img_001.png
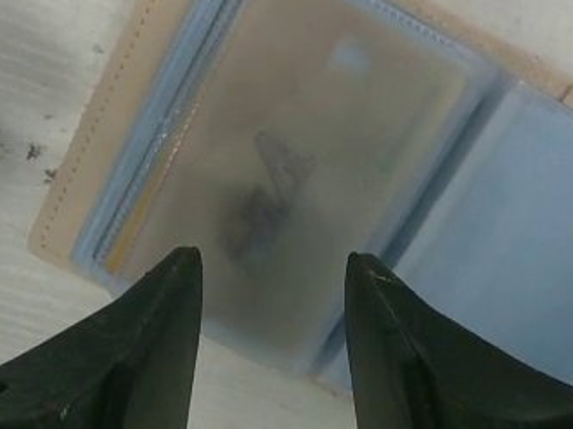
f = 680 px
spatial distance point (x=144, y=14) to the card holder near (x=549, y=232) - 11.3 cm.
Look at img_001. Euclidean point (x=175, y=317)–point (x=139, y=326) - 1.5 cm.
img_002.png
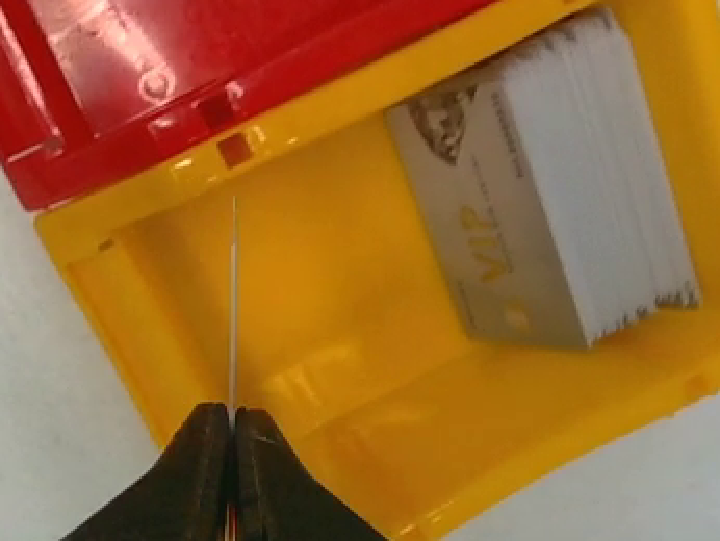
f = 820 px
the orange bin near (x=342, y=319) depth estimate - 28.6 cm.
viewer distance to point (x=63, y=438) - 26.6 cm.
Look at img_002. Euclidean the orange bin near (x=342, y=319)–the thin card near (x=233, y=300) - 3.9 cm.
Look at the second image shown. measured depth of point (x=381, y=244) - 28.6 cm.
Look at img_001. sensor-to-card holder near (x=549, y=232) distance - 17.0 cm.
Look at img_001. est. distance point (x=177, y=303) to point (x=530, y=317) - 10.2 cm.
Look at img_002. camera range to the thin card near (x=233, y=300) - 27.3 cm.
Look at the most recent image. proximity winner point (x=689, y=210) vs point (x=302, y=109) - Point (x=302, y=109).
